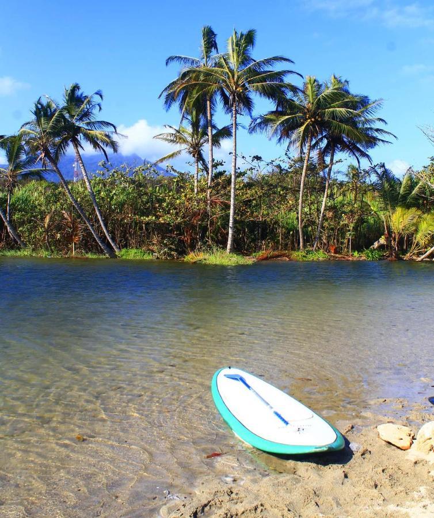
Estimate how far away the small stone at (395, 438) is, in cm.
402.7
